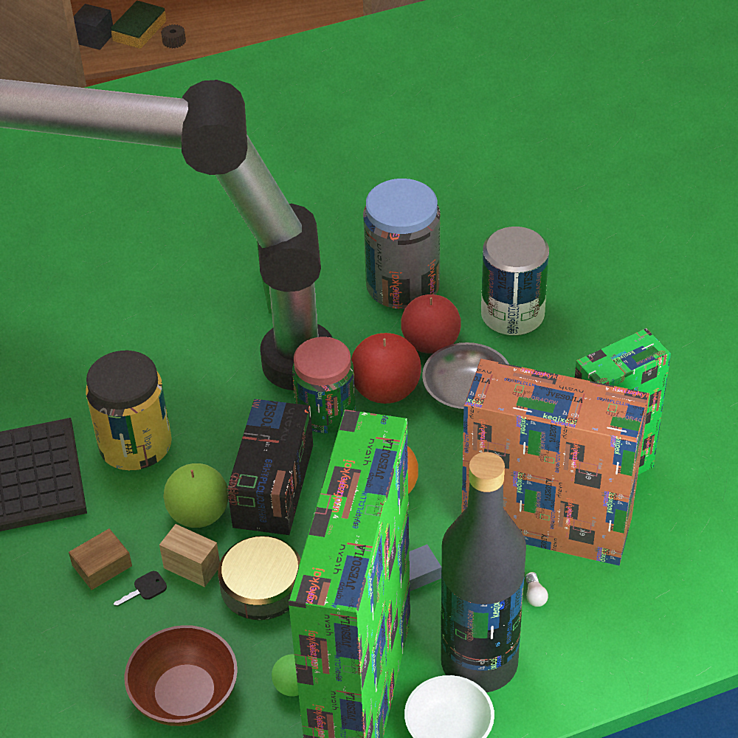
How far does the block at pixel (100, 559) lie from the point of view of this shot? No need to be exact. Tell me briefly.
That's 172 cm.
When you look at this picture and think about how far things are from the camera, which would you say is nearer, the bottle at pixel (483, 583) or the surface at (392, 125)? Tell me briefly.
Pretty sure it's the bottle at pixel (483, 583).
Compute the depth of the key at pixel (145, 587) in camera coordinates. No need to be exact. Tell me briefly.
Around 172 cm.
Please verify whether the lens is less than 400 cm from the box at pixel (271, 467). Answer yes or no.
yes
Find the depth of the surface at (435, 246). No need to be exact. Tell me briefly.
Its depth is about 193 cm.
Give me the range from the camera to the surface at (249, 126). No need to be exact. Tell me briefly.
Close to 222 cm.
Estimate, in the real 3D scene, the distance from the box at pixel (271, 467) to the bottle at pixel (483, 583). No need to be exact. Tell me briefly.
Estimated: 33 cm.
From this vantage point, how far off is the surface at (43, 536)? No need to be exact. Tell me briefly.
Close to 178 cm.
